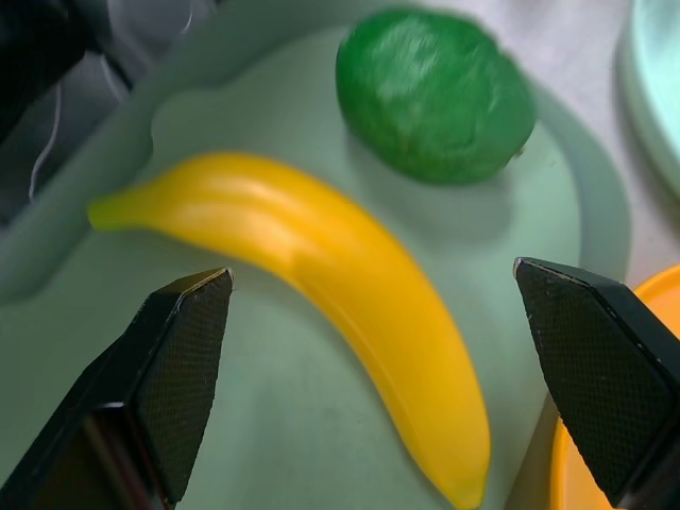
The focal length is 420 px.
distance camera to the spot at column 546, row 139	18.8 centimetres
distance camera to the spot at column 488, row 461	14.1 centimetres
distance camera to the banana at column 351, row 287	13.5 centimetres
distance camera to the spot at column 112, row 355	6.3 centimetres
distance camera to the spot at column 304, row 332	15.2 centimetres
